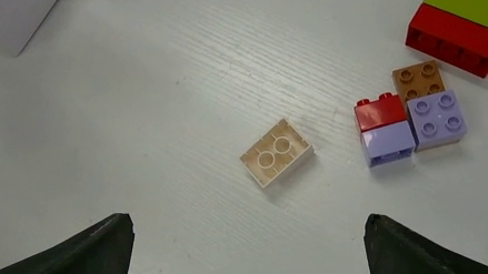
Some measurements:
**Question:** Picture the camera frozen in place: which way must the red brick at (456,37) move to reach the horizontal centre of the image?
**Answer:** left

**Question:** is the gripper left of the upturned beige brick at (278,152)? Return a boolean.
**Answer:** true

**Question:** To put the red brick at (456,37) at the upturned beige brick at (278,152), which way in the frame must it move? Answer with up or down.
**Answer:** down

